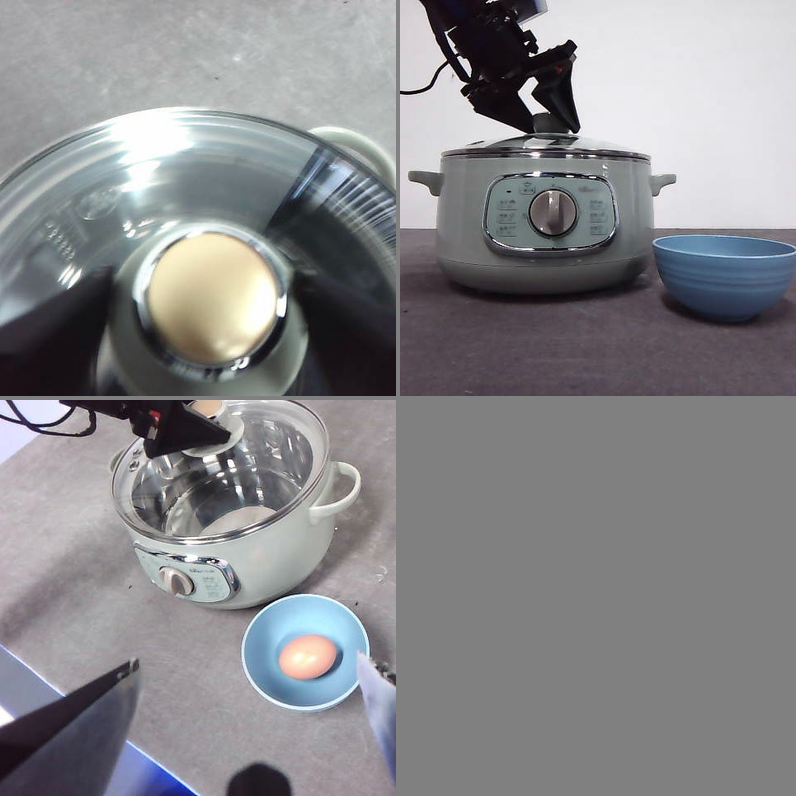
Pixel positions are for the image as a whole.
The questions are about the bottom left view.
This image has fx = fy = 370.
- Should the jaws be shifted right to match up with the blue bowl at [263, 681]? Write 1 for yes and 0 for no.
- 1
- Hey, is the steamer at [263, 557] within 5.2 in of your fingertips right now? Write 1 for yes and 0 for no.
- 0
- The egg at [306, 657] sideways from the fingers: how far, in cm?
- right 5.3 cm
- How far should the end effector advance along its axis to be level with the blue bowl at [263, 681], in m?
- 0.193 m
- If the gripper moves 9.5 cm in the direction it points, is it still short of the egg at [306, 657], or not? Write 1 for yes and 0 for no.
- 1
